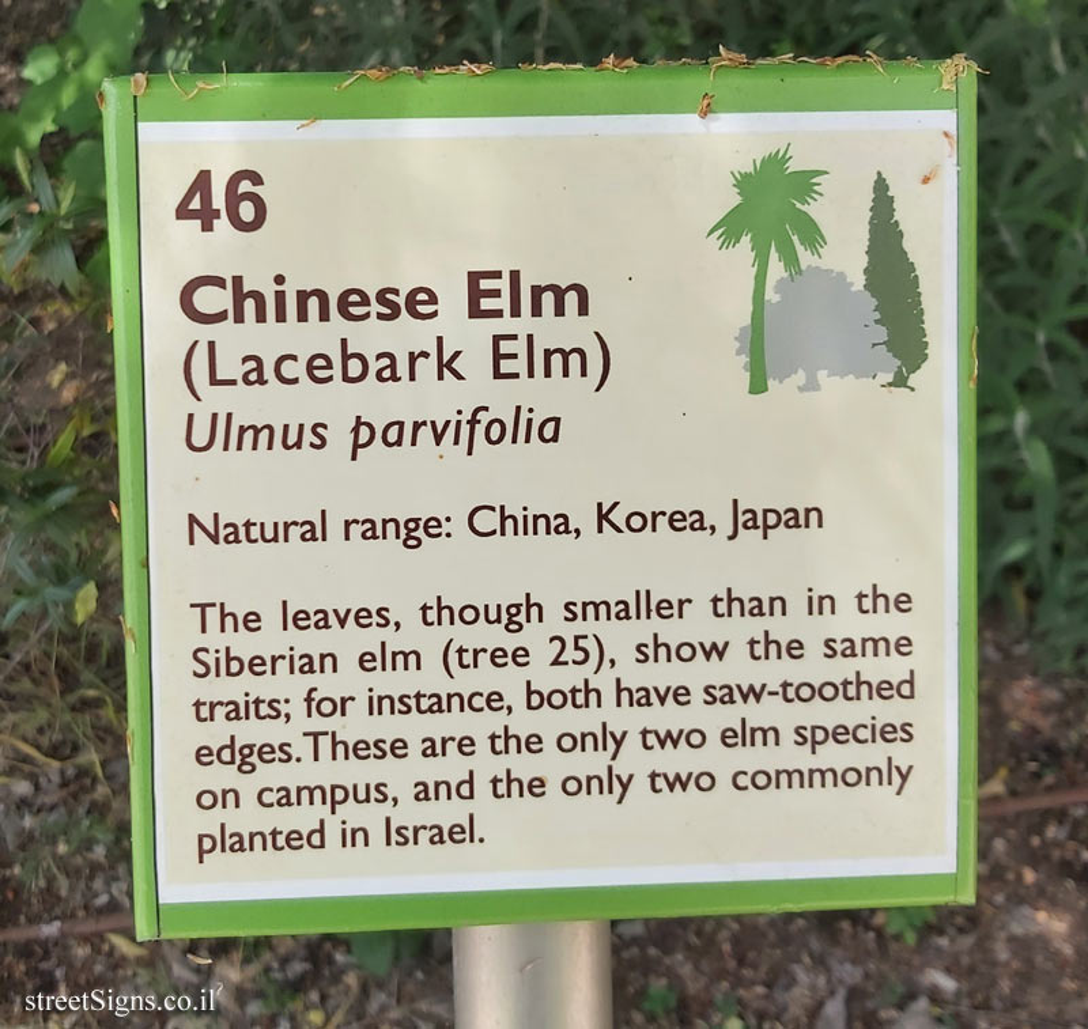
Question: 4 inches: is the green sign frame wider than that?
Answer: yes

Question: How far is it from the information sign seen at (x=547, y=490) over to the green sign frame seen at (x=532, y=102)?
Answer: 4.4 inches

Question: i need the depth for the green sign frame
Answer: 16.9 inches

